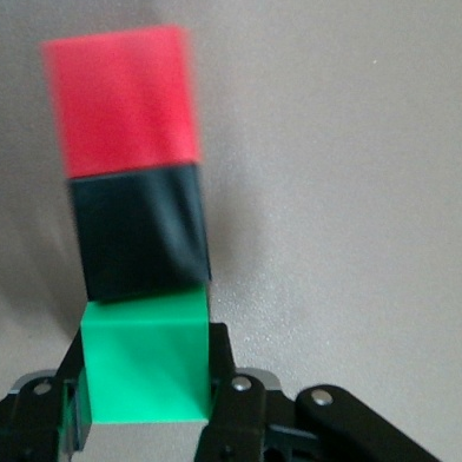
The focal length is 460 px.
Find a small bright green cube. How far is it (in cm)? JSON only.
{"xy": [147, 343], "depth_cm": 12.1}
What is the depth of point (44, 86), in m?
0.15
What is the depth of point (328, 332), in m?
0.17
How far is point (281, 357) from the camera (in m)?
0.17
